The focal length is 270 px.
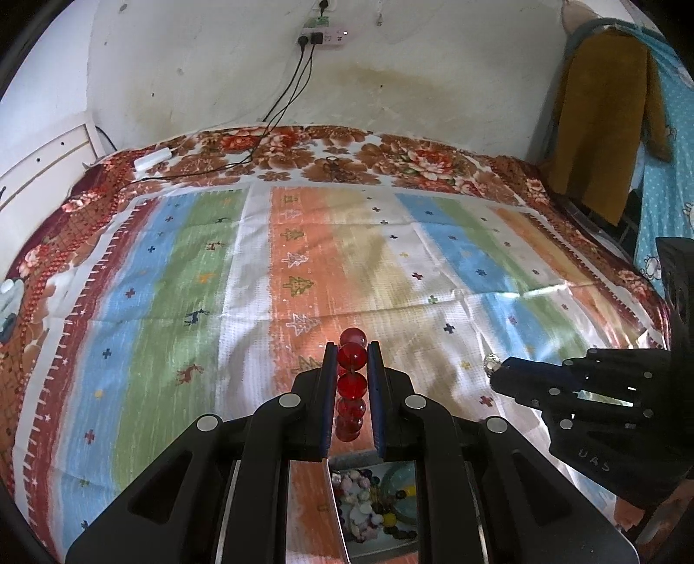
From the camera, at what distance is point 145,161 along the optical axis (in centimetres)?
62.7

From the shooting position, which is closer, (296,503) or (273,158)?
(296,503)

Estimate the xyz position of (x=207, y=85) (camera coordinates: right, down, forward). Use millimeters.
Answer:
(-513, -716, 644)

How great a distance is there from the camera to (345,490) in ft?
0.603

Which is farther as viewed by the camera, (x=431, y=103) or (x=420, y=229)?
(x=431, y=103)

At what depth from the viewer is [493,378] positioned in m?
0.151

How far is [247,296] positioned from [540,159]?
155.5 cm

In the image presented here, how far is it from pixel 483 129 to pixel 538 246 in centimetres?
67.8

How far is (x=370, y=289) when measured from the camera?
392 millimetres

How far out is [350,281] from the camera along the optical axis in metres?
0.401

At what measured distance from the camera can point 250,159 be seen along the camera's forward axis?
71.5 cm

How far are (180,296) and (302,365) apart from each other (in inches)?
8.09

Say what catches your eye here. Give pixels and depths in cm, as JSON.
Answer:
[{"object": "brown-and-red floral blanket", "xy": [390, 156], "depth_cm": 84.9}, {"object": "striped woven cloth", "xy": [303, 260], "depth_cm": 42.5}, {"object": "small white adapter", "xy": [152, 158], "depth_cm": 64.1}, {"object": "stained white wall", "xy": [216, 78], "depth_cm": 63.5}]

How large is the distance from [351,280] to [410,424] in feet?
1.103

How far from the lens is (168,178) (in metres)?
0.599

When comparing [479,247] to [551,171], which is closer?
[479,247]

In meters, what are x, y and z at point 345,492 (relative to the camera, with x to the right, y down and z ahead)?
(-0.006, 0.180, 0.182)

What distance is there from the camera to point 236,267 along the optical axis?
387 mm
